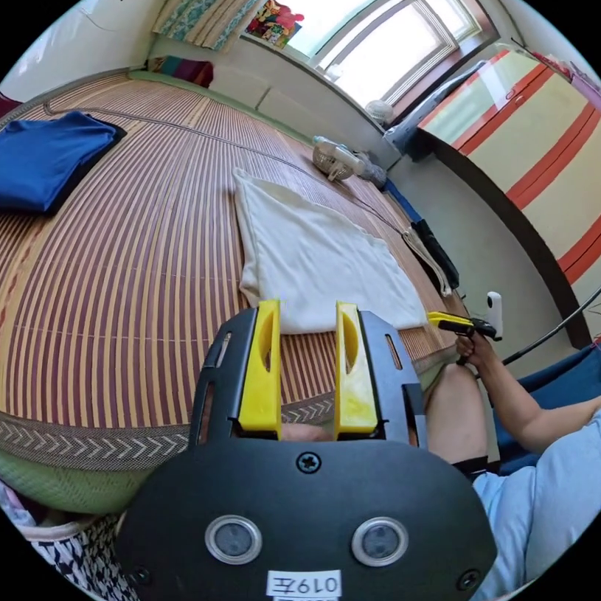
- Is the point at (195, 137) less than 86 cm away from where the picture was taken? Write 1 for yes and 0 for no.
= 1
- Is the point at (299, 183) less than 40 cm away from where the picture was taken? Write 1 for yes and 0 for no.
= 0
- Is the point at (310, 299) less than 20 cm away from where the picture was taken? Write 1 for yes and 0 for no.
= 0
